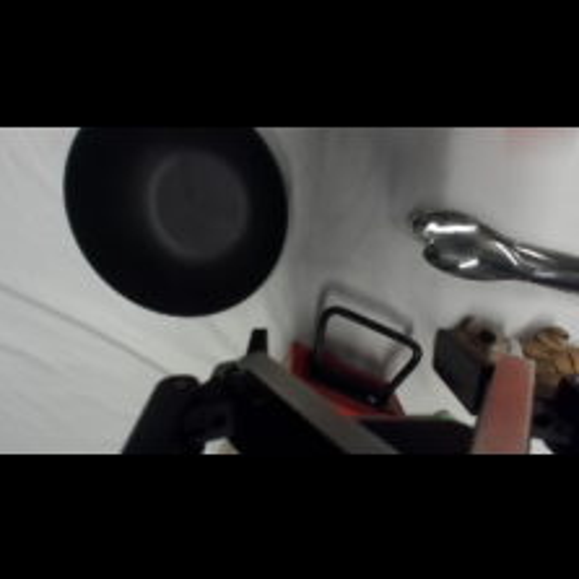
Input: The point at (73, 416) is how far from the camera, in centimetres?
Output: The depth is 39.1 cm.
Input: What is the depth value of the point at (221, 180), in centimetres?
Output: 29.6 cm from the camera.
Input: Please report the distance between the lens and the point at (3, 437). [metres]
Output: Around 0.408 m.
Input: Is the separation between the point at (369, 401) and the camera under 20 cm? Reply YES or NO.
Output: NO
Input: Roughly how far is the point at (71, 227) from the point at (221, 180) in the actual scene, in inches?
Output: They're about 5.1 in apart.
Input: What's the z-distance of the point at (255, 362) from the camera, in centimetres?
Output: I'd say 10.6 cm.
